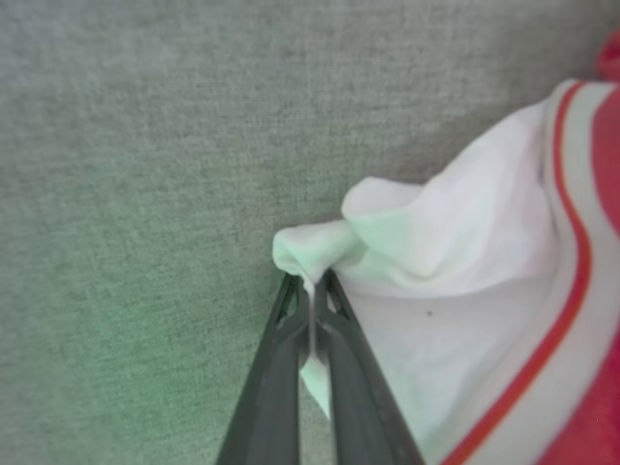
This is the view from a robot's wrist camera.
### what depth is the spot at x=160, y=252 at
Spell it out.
seventy-nine millimetres

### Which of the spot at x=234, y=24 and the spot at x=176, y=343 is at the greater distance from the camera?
the spot at x=176, y=343

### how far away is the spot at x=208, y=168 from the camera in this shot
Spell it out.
seventy-four millimetres

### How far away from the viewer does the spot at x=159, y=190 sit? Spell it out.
seventy-four millimetres

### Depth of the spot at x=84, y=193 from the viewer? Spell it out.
seventy-three millimetres

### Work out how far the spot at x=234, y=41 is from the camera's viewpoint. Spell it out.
sixty-seven millimetres

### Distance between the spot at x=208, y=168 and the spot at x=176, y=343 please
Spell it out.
forty-nine millimetres

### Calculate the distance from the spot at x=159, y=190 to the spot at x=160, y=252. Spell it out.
sixteen millimetres

